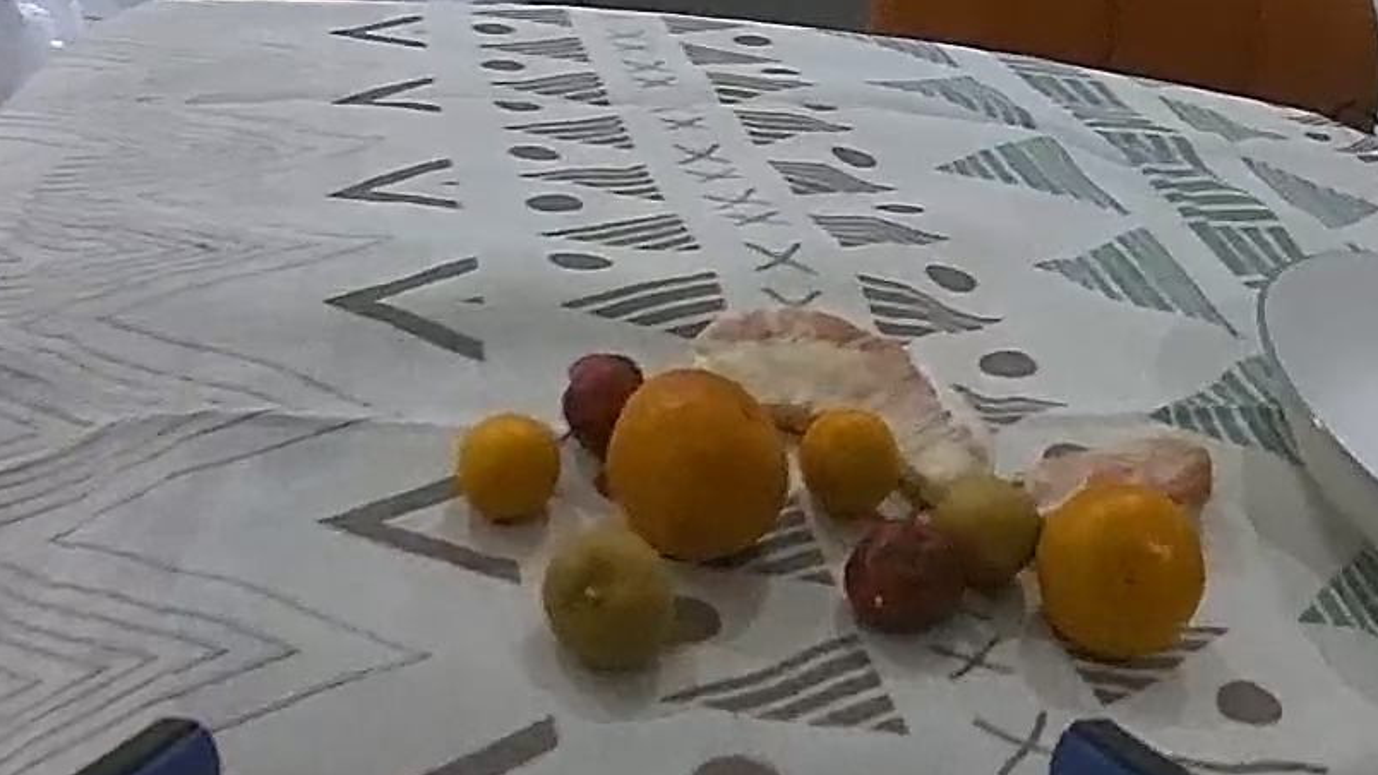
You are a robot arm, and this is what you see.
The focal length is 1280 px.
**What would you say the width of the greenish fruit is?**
0.026 meters

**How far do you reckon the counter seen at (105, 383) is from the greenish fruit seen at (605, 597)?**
0.149 meters

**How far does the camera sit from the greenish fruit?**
0.245 meters

